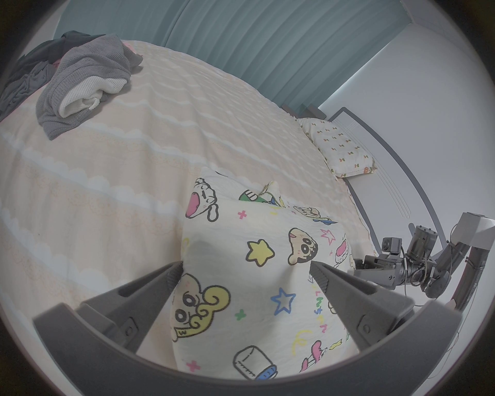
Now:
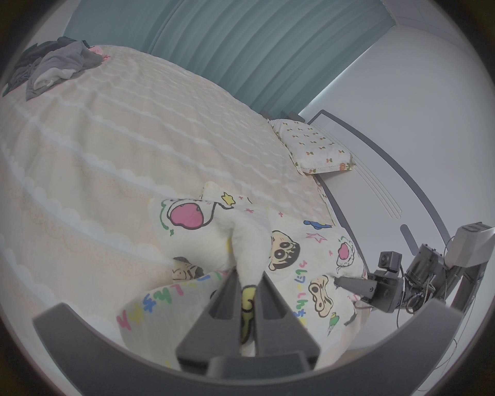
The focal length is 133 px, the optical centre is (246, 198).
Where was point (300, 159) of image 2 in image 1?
[334, 166]
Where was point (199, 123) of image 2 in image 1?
[291, 160]
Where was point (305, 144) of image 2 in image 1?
[336, 149]
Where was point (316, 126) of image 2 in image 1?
[339, 125]
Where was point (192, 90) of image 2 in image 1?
[247, 103]
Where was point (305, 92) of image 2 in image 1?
[325, 86]
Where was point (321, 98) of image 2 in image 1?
[340, 93]
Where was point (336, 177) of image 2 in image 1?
[360, 179]
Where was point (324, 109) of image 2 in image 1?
[346, 106]
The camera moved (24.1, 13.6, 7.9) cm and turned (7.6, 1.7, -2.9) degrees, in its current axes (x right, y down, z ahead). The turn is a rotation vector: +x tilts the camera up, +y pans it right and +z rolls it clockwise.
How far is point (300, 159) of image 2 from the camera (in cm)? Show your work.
Match in image 1: (334, 166)
Lens distortion: too large to triangulate
Depth by eye ≈ 67.1 cm
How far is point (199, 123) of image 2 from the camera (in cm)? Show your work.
Match in image 1: (291, 160)
Lens distortion: too large to triangulate
Depth by eye ≈ 30.2 cm
